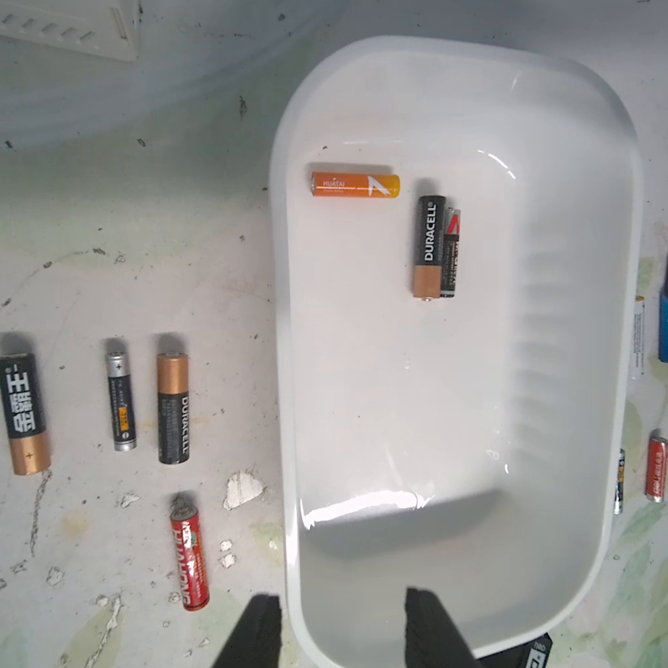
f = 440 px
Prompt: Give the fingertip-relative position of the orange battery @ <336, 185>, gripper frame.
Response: 3 millimeters left; 55 millimeters up; 158 millimeters forward

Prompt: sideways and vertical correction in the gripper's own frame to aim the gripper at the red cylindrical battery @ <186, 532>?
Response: 76 millimeters left; 86 millimeters down

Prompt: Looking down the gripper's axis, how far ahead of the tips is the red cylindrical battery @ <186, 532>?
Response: 92 millimeters

